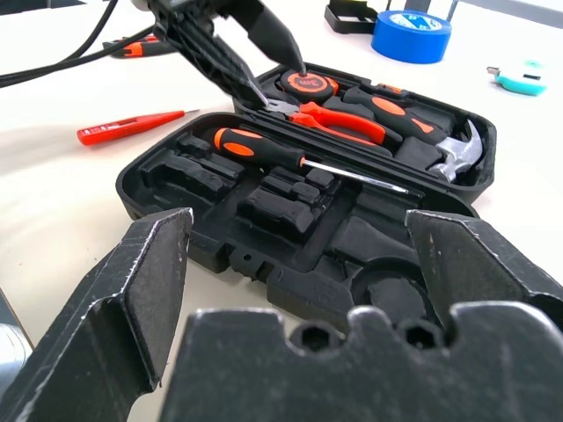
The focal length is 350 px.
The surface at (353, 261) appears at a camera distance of 22.3cm.
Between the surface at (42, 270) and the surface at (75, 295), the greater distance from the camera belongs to the surface at (42, 270).
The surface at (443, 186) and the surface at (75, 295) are 27.0cm apart.
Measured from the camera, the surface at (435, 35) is 51.3cm away.
